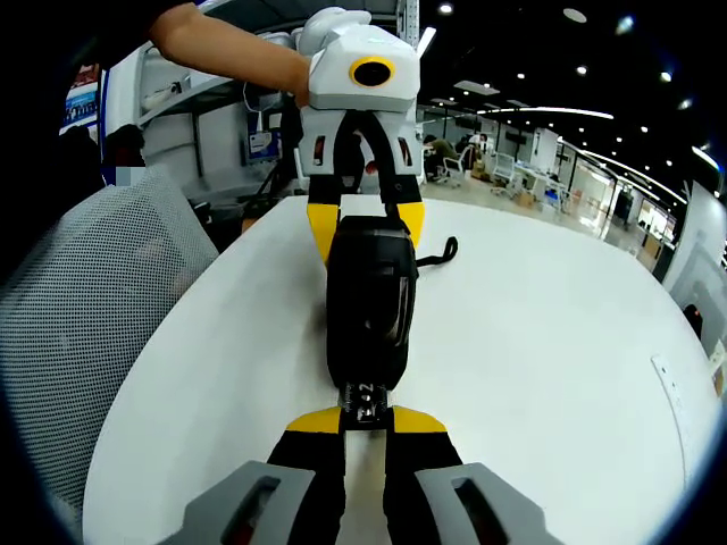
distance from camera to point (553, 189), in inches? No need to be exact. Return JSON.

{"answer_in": 120}

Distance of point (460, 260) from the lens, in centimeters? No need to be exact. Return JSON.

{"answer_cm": 27}

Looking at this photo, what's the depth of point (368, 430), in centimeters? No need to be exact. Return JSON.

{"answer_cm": 11}

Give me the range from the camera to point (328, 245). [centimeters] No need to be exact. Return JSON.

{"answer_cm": 15}

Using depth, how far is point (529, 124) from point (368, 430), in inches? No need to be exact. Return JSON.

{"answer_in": 231}

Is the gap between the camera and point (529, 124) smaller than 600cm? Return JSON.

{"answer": true}

